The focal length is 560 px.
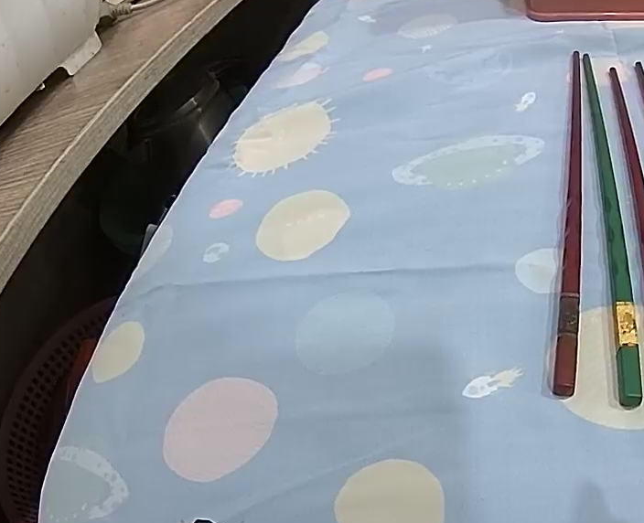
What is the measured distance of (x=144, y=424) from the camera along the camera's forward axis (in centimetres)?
22.4

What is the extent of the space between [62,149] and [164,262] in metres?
0.099

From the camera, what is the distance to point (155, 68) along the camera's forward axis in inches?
14.34

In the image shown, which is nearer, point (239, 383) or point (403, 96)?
point (239, 383)

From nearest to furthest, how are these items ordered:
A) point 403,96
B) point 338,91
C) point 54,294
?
point 403,96
point 338,91
point 54,294

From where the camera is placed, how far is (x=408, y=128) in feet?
0.996

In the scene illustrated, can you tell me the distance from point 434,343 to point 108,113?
25.1cm

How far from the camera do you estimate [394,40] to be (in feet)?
1.306

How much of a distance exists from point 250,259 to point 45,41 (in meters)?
0.275

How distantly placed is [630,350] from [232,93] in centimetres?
60.8

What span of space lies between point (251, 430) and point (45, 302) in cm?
56.0

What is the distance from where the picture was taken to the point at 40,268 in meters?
0.655

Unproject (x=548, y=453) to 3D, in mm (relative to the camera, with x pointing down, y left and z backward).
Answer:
(59, -69, -156)

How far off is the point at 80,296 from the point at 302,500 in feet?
2.038

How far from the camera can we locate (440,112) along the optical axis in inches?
12.05

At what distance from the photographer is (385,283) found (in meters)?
0.229

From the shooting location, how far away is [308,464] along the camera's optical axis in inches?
7.24

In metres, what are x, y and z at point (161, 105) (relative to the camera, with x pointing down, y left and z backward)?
(-0.178, 0.187, -0.608)

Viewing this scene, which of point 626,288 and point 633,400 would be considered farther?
point 626,288

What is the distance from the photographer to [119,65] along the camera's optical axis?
0.388 meters

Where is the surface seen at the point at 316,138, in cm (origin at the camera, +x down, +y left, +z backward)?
(-7.2, 0.5, -32.8)

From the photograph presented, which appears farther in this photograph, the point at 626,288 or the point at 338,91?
the point at 338,91

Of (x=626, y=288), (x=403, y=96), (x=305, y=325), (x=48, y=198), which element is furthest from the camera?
(x=403, y=96)
